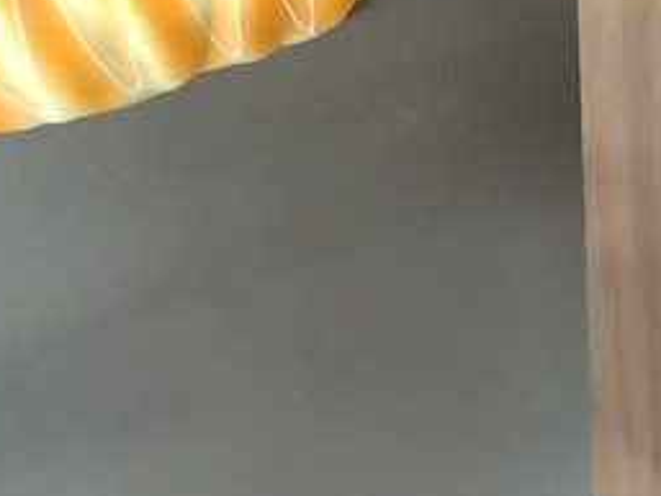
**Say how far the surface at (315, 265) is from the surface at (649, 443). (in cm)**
about 18.4 cm

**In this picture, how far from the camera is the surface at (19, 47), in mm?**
about 277 mm

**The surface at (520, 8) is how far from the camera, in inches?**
about 13.5 in

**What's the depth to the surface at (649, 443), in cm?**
about 19.0 cm

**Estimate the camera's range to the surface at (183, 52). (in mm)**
about 290 mm

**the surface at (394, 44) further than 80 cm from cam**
nope

